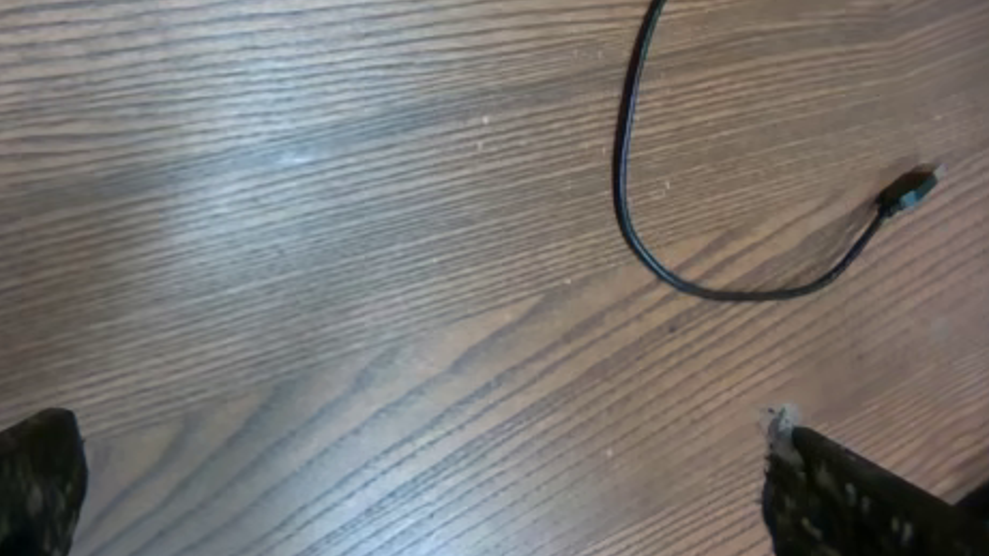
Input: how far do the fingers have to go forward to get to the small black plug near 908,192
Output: Close to 273 millimeters.
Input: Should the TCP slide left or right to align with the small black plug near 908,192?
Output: Should be right.
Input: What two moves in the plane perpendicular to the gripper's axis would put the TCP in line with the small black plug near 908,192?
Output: It's 258 millimeters right and 87 millimeters down.
